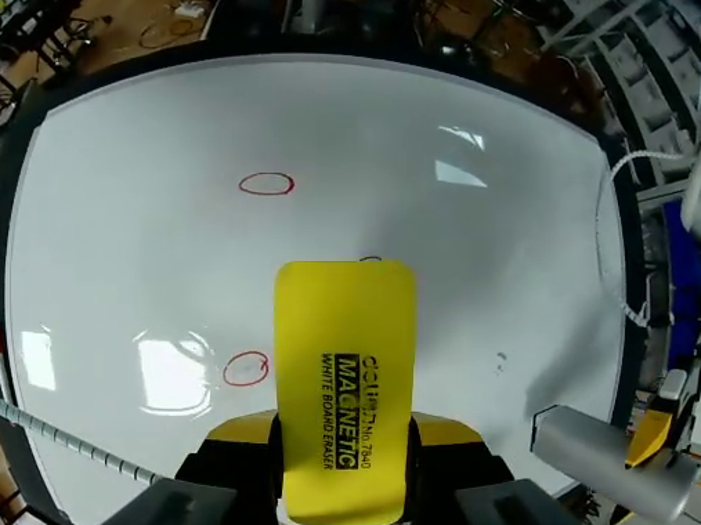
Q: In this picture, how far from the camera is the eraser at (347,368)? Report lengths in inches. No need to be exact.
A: 3 in
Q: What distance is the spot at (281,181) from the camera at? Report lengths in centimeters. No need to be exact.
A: 24 cm
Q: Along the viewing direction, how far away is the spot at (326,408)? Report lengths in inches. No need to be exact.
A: 3 in
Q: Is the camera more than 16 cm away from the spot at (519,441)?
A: yes
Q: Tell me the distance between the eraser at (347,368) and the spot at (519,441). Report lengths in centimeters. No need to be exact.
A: 31 cm
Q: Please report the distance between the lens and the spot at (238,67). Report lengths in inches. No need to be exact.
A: 9 in
